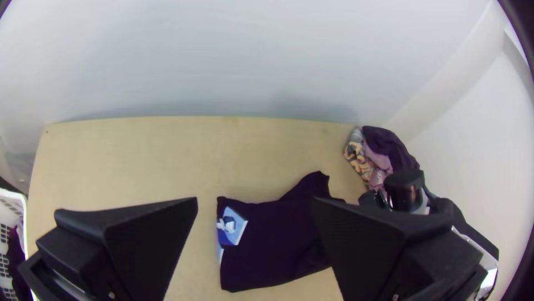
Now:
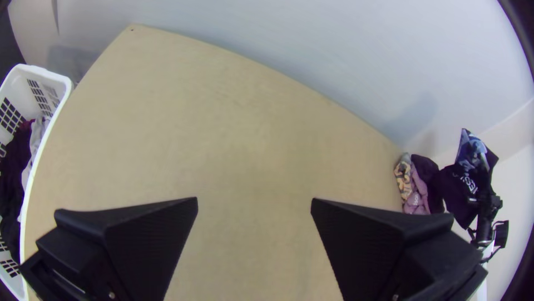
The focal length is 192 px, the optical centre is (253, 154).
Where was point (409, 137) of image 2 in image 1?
[357, 107]
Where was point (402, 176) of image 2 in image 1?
[355, 158]
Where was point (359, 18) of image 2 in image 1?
[215, 23]
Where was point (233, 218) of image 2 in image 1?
hidden
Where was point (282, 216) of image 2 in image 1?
[203, 262]
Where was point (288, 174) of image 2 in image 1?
[197, 221]
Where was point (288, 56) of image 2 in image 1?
[172, 95]
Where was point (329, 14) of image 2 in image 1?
[181, 38]
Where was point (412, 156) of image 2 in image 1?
[363, 129]
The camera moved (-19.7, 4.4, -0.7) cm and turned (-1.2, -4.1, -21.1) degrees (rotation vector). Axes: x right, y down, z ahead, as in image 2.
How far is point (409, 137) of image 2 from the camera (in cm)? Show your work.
In image 1: (357, 107)
Lens distortion: too large to triangulate
Estimated depth ≈ 66.4 cm
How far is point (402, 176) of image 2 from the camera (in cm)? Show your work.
In image 1: (355, 158)
Lens distortion: too large to triangulate
Estimated depth ≈ 53.6 cm
